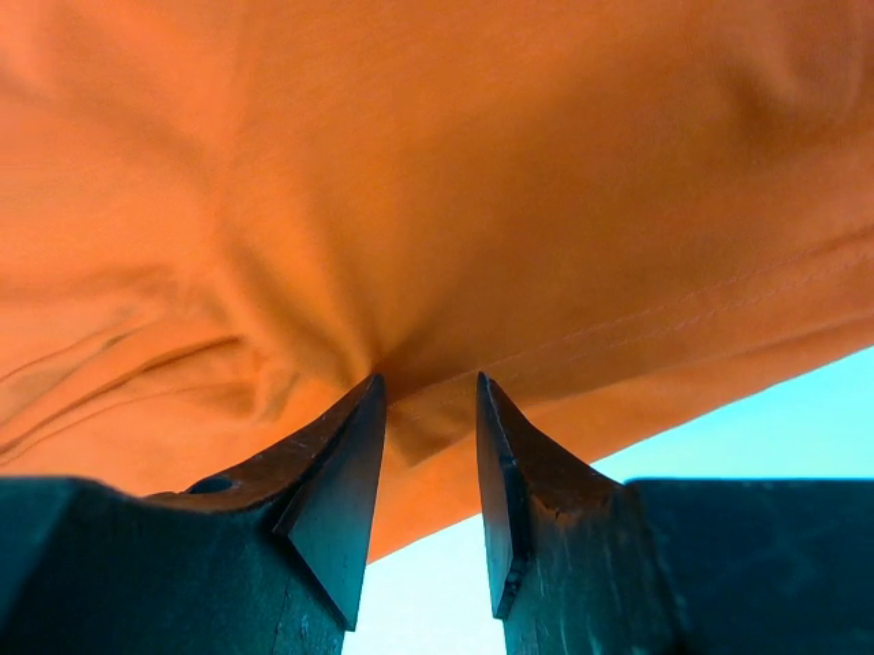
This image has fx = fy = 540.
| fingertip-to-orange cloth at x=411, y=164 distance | 6 cm |
